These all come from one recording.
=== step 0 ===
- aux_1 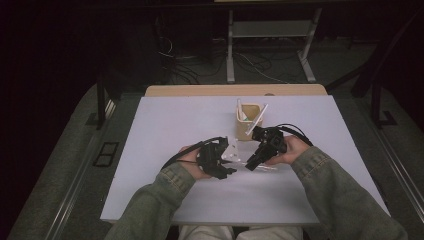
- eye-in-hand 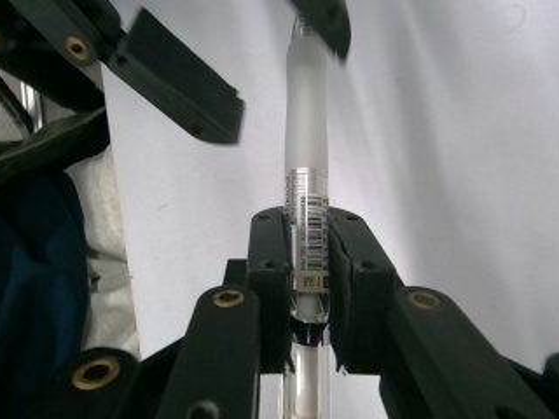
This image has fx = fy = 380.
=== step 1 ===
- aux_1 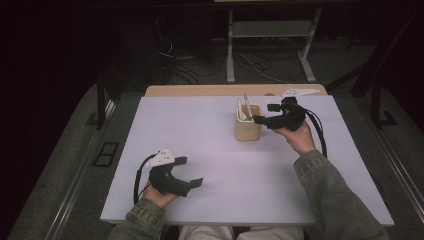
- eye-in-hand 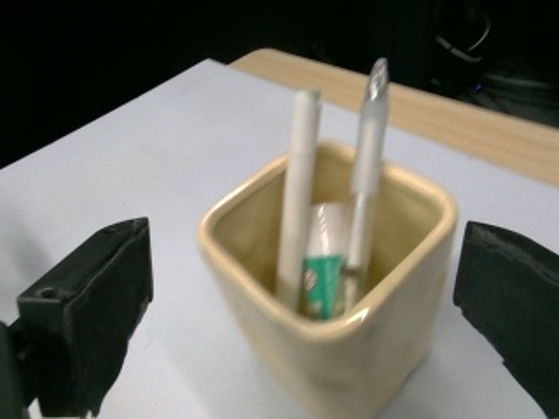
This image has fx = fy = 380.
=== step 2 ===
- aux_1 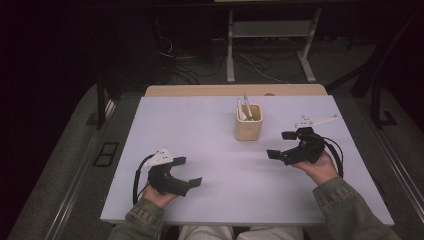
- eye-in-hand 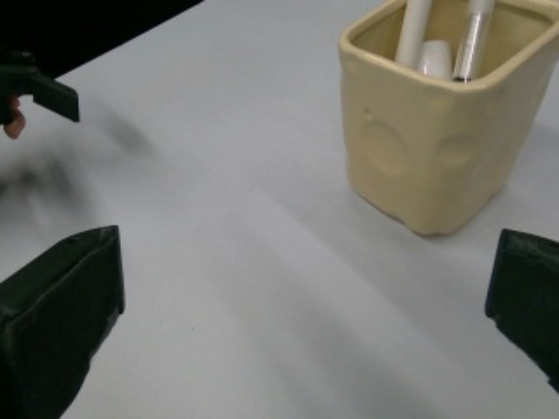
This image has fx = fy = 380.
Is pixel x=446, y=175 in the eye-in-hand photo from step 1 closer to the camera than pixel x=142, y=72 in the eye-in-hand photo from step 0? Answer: No.
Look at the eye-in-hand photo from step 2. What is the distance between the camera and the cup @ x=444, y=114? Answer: 6.3 inches.
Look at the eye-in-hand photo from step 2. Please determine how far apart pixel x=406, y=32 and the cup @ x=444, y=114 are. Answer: 2.9 inches.
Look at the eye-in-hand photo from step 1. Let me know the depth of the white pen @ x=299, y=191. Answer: 6.8 inches.
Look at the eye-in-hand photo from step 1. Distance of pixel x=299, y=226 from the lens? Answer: 7.1 inches.
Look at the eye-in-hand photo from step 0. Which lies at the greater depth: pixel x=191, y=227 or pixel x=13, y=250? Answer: Pixel x=13, y=250.
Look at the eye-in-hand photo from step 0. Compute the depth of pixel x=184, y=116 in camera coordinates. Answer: 4.3 inches.
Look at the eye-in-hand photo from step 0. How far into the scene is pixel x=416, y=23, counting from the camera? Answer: 7.1 inches.
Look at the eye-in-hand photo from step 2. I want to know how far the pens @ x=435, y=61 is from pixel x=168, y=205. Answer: 8.2 inches.
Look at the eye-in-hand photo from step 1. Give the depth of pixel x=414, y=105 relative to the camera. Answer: 16.0 inches.
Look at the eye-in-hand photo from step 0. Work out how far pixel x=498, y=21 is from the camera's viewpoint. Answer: 6.6 inches.
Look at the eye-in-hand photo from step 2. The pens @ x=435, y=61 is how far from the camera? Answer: 8.4 inches.
